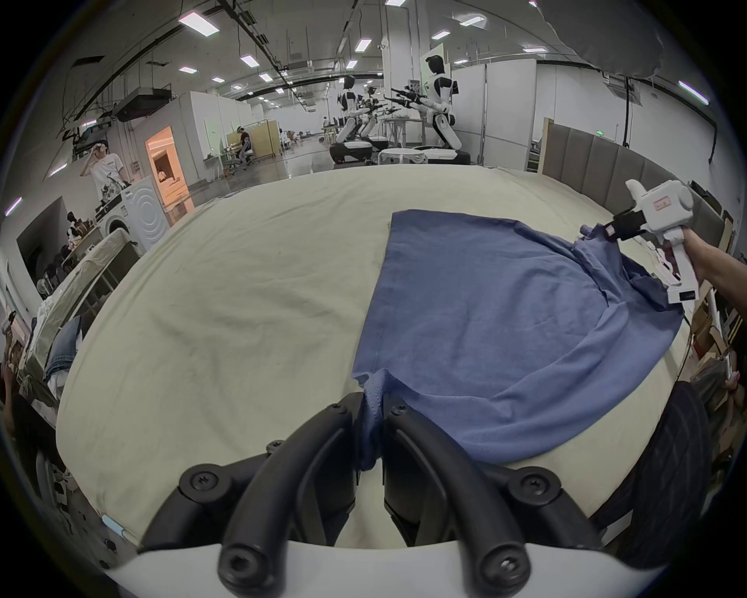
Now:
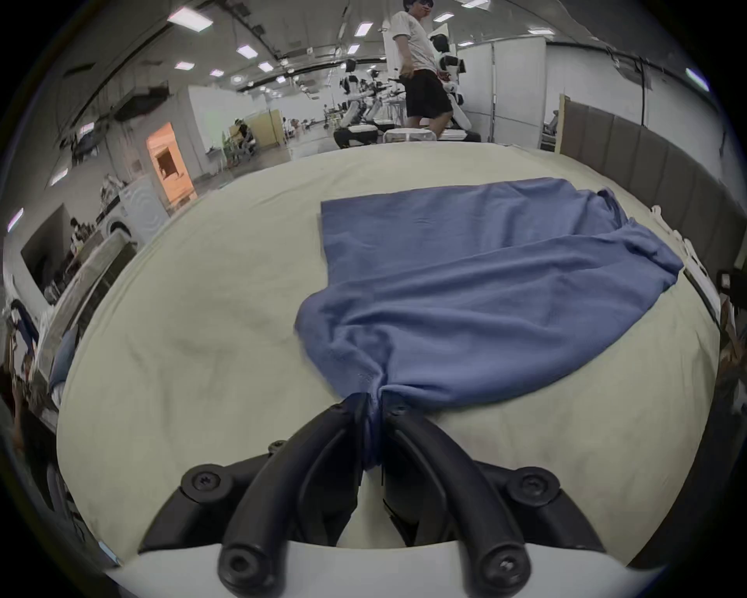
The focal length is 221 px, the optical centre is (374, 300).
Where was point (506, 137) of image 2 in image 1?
[494, 157]
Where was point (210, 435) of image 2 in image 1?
[266, 370]
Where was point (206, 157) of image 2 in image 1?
[203, 164]
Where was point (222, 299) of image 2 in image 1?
[265, 285]
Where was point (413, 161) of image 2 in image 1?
[405, 185]
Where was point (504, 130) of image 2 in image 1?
[492, 149]
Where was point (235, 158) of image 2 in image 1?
[231, 167]
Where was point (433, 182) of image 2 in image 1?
[421, 205]
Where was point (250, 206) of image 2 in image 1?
[269, 217]
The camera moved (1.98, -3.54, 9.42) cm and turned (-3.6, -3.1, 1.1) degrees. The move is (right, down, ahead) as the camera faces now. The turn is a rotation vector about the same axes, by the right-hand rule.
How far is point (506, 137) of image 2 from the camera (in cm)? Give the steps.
Match in image 1: (494, 157)
Lens distortion: too large to triangulate
Depth by eye ≈ 217.3 cm
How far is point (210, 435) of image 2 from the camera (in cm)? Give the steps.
Match in image 1: (266, 370)
Lens distortion: too large to triangulate
Depth by eye ≈ 10.6 cm
